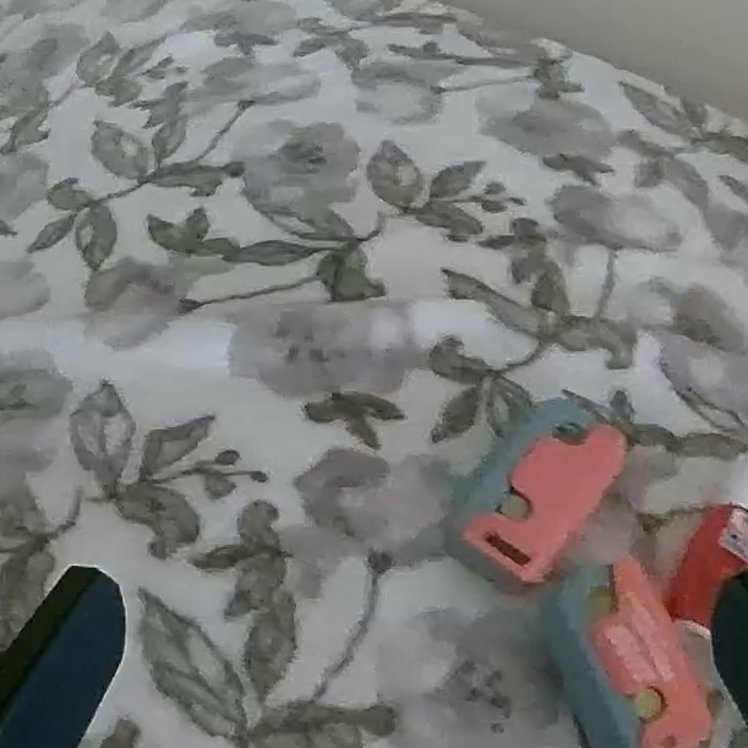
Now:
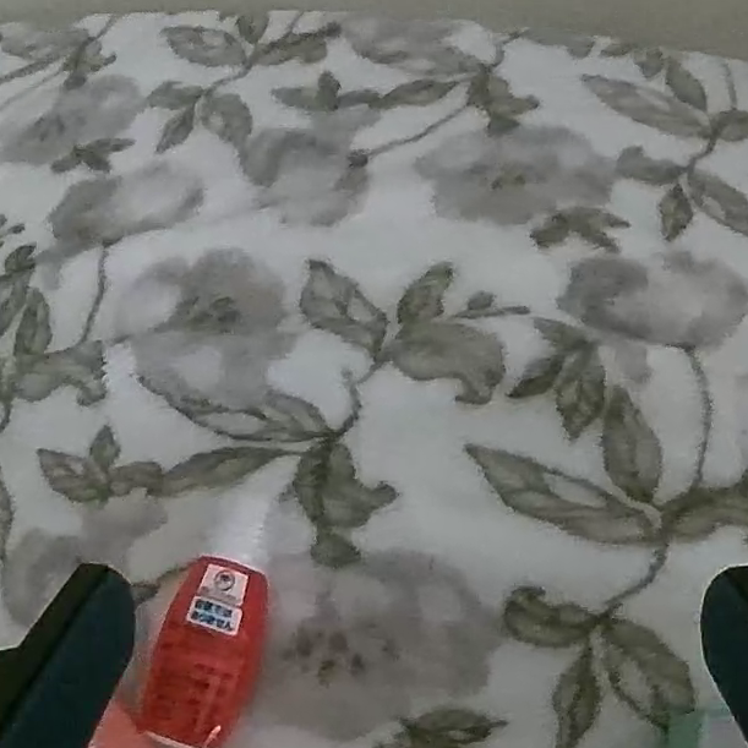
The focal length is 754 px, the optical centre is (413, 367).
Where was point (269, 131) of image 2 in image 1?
[725, 207]
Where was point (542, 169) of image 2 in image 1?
out of view
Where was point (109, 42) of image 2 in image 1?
[571, 71]
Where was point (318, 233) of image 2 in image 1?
out of view
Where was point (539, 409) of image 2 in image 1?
out of view
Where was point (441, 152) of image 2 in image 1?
out of view
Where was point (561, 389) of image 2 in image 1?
out of view
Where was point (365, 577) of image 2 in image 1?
out of view
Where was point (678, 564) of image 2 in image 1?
out of view
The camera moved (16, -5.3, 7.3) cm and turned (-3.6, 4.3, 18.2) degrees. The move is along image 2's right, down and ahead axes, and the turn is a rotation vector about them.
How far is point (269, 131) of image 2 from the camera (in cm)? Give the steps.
Same point in image 1: (725, 207)
Lens distortion: too large to triangulate
Estimated depth ≈ 30.2 cm
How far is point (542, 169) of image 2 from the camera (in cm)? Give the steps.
Same point in image 1: out of view, so can't triangulate
Estimated depth ≈ 28.5 cm
